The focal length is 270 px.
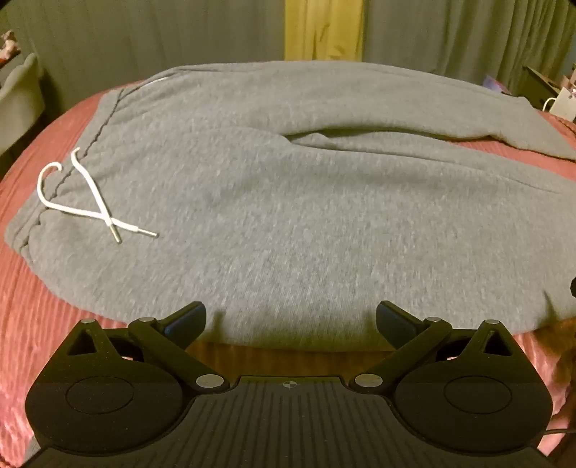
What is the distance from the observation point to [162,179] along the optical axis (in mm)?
240

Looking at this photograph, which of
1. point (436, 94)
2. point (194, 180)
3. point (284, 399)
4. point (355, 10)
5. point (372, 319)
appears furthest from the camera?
point (355, 10)

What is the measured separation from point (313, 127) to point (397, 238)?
140 millimetres

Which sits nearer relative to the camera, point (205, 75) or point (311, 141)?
point (311, 141)

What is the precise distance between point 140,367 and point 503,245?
30.0 cm

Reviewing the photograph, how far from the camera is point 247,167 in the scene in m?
0.241

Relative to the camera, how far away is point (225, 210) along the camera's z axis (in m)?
0.226

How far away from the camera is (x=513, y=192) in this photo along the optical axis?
0.240 m

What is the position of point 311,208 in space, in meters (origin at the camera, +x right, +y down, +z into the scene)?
(0.020, -0.022, 0.228)

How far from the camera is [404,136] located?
279 mm

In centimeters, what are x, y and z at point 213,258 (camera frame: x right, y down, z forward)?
(-5.6, 1.8, 20.2)

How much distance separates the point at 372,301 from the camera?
18.1 cm

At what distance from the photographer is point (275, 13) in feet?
2.928

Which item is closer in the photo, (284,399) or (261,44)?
(284,399)

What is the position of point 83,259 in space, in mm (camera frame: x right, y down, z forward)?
(-186, 23, 196)

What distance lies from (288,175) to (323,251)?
0.261ft

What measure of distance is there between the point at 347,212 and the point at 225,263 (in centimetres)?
10.9

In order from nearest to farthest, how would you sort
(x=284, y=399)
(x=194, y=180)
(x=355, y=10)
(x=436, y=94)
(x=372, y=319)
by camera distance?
(x=284, y=399)
(x=372, y=319)
(x=194, y=180)
(x=436, y=94)
(x=355, y=10)

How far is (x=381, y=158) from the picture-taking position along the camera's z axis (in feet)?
0.819

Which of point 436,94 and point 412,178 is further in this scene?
point 436,94

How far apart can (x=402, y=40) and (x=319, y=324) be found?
56.07 inches

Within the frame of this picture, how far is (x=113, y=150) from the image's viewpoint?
0.268 metres

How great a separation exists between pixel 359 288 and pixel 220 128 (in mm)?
205
